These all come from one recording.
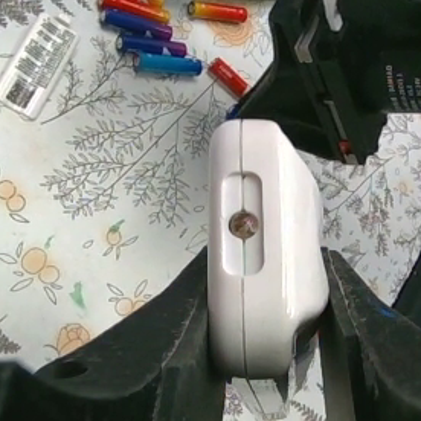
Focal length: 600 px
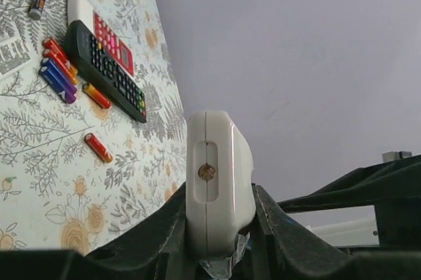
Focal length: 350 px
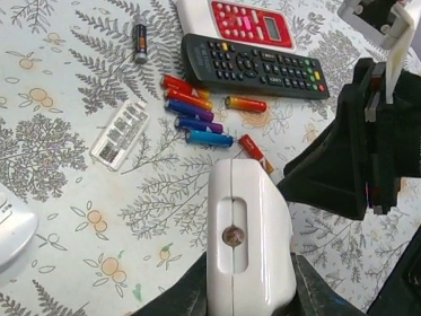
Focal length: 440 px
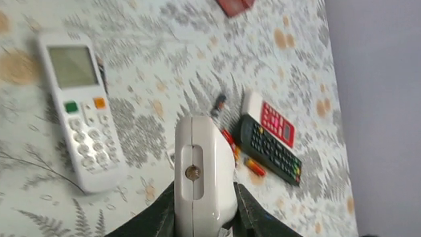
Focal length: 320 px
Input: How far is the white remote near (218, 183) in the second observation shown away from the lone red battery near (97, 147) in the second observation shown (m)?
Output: Going straight from the white remote near (218, 183) in the second observation shown to the lone red battery near (97, 147) in the second observation shown covers 0.302 m.
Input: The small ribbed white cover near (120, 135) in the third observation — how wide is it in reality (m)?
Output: The small ribbed white cover near (120, 135) in the third observation has a width of 0.023 m.
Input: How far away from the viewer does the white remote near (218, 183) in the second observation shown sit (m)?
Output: The distance between the lens and the white remote near (218, 183) in the second observation shown is 0.103 m.
